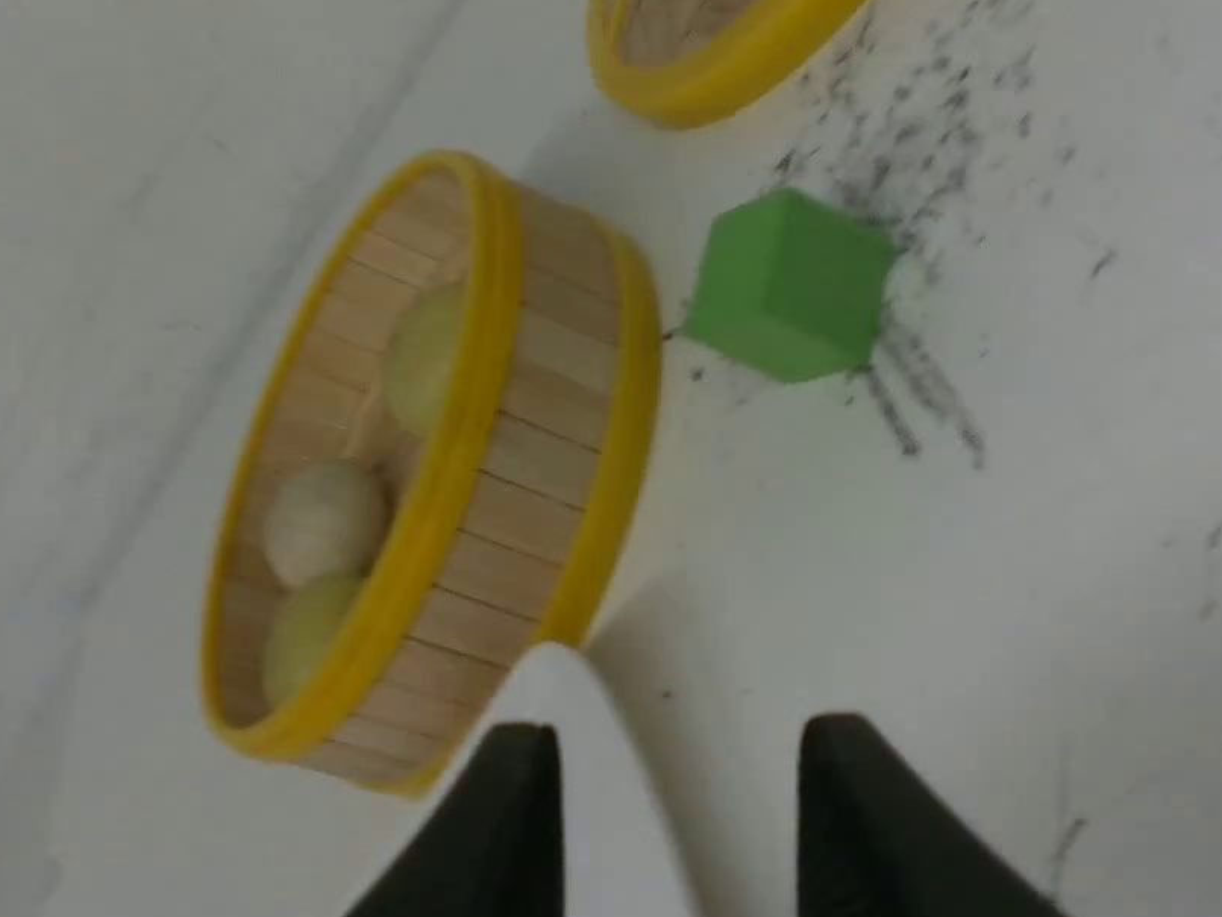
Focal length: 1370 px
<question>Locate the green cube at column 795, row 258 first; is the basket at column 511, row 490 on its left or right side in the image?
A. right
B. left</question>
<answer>B</answer>
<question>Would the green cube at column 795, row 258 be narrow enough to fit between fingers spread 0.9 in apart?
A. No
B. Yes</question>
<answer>A</answer>
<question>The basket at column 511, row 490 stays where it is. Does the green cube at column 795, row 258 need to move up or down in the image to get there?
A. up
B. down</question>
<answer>B</answer>
